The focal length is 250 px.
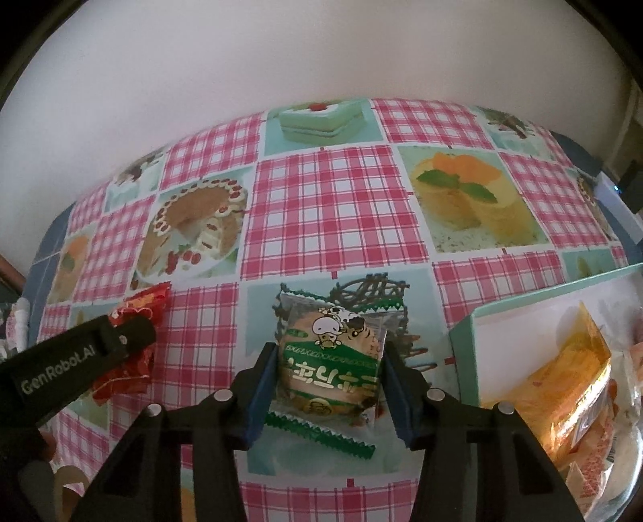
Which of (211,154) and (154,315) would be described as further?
(211,154)

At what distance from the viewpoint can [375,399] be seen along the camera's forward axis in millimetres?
97

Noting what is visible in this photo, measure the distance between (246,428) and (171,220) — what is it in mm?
206

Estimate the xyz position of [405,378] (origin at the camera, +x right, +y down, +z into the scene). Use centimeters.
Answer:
(3.0, 3.6, 8.5)

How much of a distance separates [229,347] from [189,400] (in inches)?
1.75

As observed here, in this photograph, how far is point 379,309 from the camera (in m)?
0.138

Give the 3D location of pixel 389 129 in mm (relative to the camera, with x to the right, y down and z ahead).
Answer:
(62, -152, 204)

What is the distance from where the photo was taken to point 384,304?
13.8cm

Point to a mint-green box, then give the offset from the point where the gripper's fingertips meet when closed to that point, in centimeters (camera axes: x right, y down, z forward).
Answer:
(465, 341), offset (6.5, -0.9, -2.9)

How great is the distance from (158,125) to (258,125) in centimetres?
19.2

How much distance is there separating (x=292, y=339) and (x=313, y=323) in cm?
1.2

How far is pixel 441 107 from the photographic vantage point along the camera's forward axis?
0.699 feet

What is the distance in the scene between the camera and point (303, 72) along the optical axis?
0.725 feet

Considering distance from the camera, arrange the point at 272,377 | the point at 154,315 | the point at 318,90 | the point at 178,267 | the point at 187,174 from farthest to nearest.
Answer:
the point at 318,90, the point at 187,174, the point at 178,267, the point at 154,315, the point at 272,377

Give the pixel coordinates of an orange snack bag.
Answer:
(562, 381)

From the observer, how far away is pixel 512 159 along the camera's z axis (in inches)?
7.21

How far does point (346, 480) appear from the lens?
0.097 m

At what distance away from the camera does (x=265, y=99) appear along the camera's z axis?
0.249 meters

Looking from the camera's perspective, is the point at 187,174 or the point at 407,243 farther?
the point at 187,174
